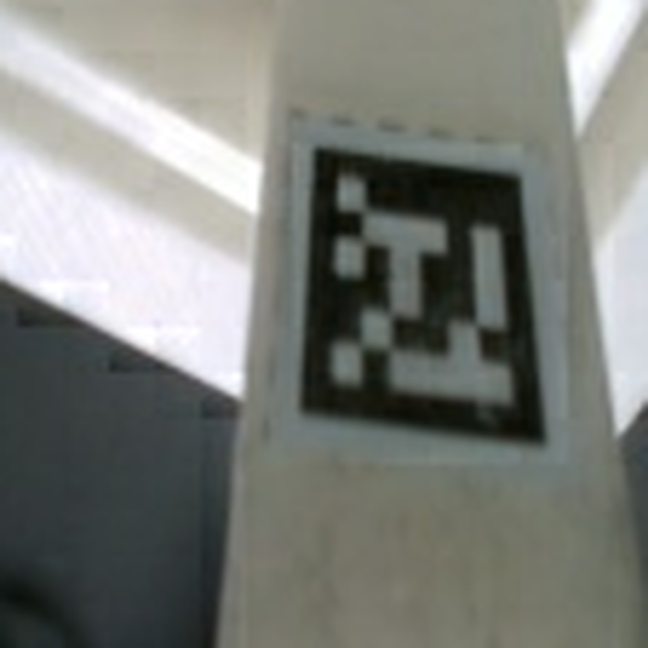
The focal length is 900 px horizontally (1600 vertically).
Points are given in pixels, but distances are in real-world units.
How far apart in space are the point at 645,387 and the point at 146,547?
0.462ft

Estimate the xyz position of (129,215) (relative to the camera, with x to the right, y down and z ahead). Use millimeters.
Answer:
(-29, -9, 137)

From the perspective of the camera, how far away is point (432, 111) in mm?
88

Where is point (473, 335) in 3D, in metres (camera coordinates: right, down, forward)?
(0.013, 0.001, 0.076)

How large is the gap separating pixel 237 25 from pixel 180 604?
0.14m

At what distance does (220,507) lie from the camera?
228mm

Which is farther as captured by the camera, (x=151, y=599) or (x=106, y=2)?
(x=151, y=599)

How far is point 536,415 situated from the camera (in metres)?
0.07

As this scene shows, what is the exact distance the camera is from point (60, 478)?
0.23 m

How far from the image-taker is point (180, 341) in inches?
5.85

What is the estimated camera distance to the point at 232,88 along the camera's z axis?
13.6 centimetres

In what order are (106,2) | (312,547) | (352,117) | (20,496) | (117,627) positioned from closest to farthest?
1. (312,547)
2. (352,117)
3. (106,2)
4. (20,496)
5. (117,627)

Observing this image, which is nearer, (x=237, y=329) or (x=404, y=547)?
(x=404, y=547)

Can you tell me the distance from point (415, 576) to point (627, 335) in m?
0.08

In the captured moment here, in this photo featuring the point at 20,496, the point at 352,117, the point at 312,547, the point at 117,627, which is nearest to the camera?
the point at 312,547

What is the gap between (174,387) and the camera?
20.6cm

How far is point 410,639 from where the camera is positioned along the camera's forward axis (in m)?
0.06

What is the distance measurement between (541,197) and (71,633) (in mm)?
213

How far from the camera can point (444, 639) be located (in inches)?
2.52

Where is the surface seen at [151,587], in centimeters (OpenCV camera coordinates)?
(-4.7, 4.1, 25.0)

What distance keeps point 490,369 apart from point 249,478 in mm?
21

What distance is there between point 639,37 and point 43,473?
16.1 centimetres

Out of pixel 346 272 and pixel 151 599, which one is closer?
pixel 346 272
